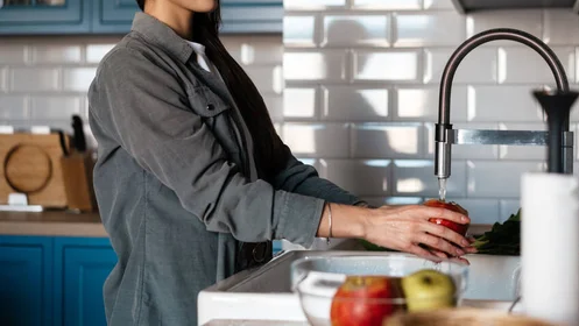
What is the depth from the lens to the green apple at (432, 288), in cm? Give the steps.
Edges: (402, 290), (456, 290)
Actual span across the view ≈ 4.6 cm
Span in pixels = 456 - 402 = 54 px
Focal length ≈ 860 px
Depth = focal length × actual span / span in pixels = 860 × 4.6 / 54 = 73.3 cm
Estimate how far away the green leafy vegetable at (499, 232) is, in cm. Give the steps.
Edges: (517, 211), (517, 255)
Actual span across the view ≈ 7.5 cm
Span in pixels = 255 - 211 = 44 px
Depth = focal length × actual span / span in pixels = 860 × 7.5 / 44 = 146.6 cm
